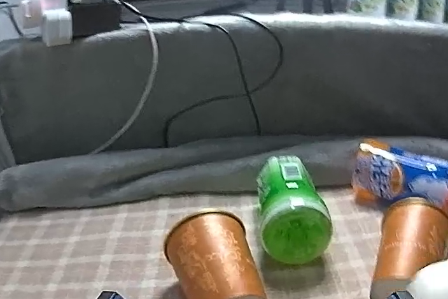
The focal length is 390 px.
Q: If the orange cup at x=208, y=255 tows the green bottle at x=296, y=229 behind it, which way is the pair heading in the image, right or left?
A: left
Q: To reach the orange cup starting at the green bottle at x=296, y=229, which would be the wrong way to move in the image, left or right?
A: right
